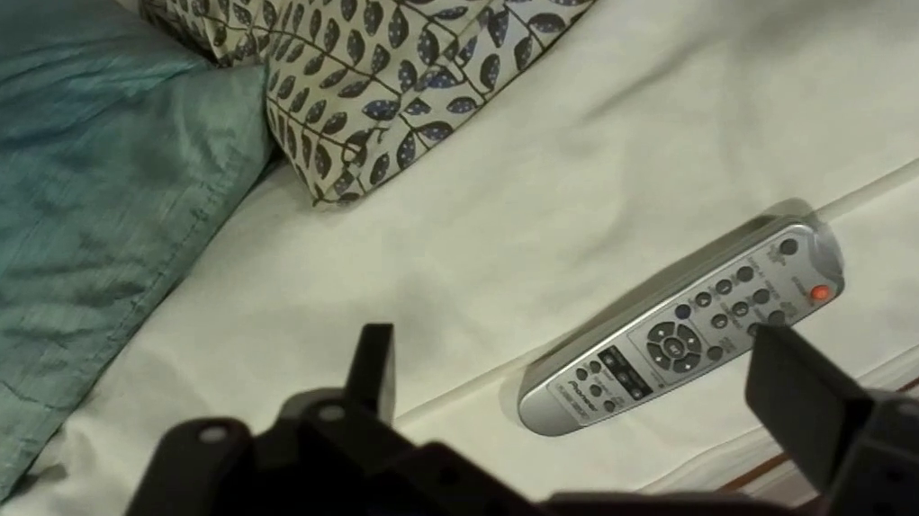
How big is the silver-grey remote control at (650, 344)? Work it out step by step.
Actual span: about 16.8 cm
Opposite edges: (522, 421), (829, 238)
Span in pixels = sqrt((829 - 522)^2 + (421 - 238)^2) = 357 px
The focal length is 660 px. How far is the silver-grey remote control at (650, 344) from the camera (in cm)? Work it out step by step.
Distance = focal length * actual span / span in pixels = 660 * 16.8 / 357 = 31.1 cm
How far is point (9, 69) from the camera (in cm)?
49.0
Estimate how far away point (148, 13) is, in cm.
57.9
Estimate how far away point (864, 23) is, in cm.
30.1
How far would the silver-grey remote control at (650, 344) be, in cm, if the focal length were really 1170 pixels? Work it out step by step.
Distance = focal length * actual span / span in pixels = 1170 * 16.8 / 357 = 55.1 cm
